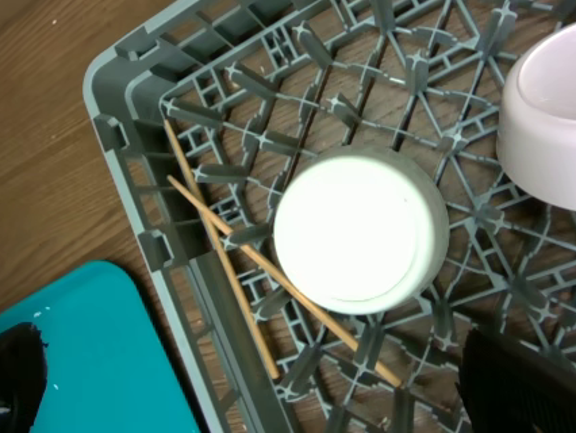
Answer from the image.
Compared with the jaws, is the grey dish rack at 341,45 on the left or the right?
right
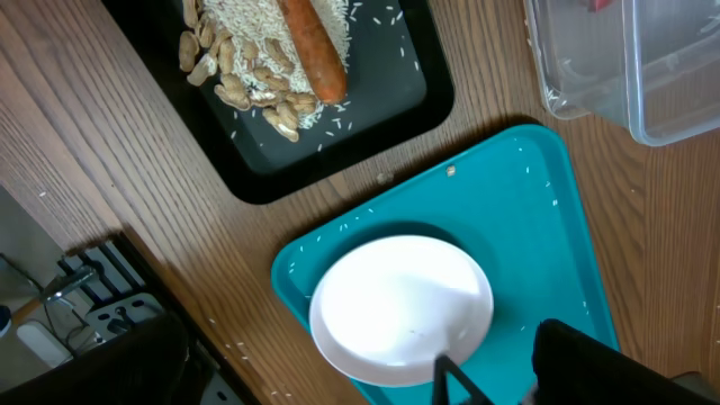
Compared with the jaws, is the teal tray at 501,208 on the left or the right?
right
